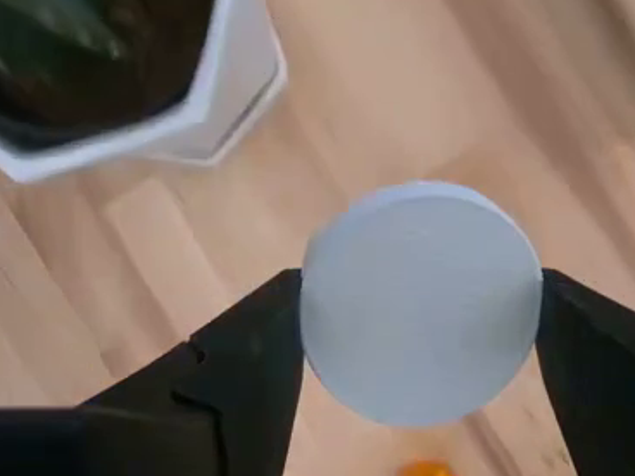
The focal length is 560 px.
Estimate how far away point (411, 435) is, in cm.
34.7
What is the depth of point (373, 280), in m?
0.100
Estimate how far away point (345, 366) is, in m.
0.102
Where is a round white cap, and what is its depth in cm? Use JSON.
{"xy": [420, 295], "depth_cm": 10.1}
